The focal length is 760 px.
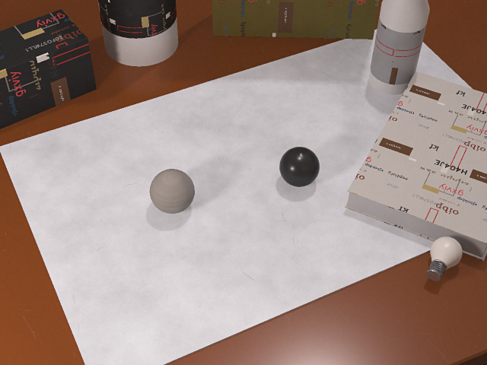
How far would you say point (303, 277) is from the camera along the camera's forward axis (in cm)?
68.3

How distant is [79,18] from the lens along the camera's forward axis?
944 mm

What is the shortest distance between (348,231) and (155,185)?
18.7cm

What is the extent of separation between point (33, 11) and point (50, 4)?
24mm

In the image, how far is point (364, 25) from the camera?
35.57 inches

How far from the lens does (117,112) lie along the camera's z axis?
0.826 metres

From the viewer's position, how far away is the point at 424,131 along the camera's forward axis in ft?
2.547

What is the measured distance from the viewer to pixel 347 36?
916 mm

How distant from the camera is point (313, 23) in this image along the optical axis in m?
0.903

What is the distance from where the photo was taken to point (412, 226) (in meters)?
0.715

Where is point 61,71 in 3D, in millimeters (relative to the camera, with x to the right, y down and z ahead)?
(-194, -118, 808)

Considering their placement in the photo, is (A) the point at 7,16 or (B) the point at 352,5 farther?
(A) the point at 7,16

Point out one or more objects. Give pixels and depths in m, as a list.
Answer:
- ball [299, 166]: 0.727 m

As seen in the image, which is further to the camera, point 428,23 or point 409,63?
point 428,23

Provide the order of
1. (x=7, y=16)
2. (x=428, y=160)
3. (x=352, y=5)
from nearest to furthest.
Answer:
(x=428, y=160), (x=352, y=5), (x=7, y=16)

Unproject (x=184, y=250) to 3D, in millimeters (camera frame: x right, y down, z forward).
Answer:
(-55, 63, 701)

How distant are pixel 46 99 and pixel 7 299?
0.809ft

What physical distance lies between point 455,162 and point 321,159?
13.3cm
